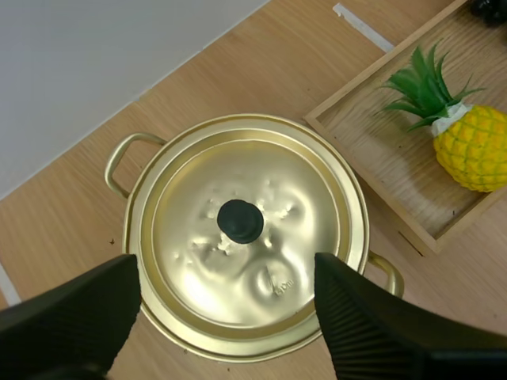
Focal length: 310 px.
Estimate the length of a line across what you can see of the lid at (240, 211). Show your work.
Actual size ≈ 16.8 cm
Opposite edges: (213, 120), (283, 352)
Size in the image = √((283 - 213)² + (352 - 120)²) = 242 px
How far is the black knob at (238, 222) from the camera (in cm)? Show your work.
Actual size ≈ 2.5 cm
Opposite edges: (226, 235), (255, 206)
Size in the image = √((255 - 226)² + (235 - 206)²) = 41 px
Depth = focal length · actual size / size in the image = 310 · 2.5 / 41 = 18.9 cm
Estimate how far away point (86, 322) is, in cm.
8.2
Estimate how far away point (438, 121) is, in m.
0.24
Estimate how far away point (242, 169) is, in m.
0.23
